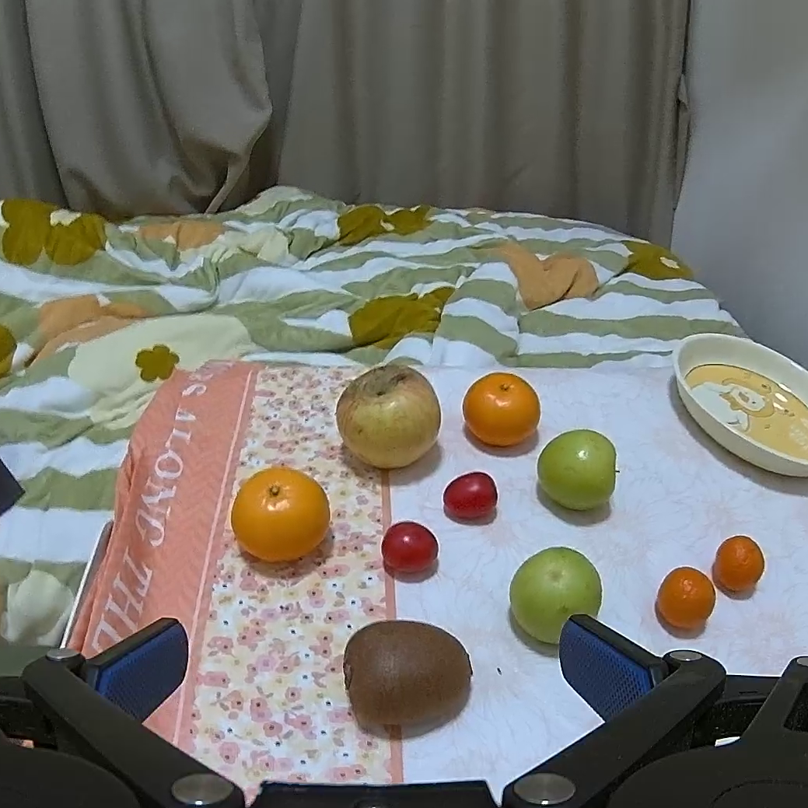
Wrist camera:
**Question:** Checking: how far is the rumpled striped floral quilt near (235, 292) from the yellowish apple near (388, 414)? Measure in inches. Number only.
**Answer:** 29.2

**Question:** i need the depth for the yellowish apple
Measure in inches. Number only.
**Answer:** 14.5

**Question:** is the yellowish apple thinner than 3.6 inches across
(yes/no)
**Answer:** Yes

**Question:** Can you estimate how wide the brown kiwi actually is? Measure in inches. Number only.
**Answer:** 2.4

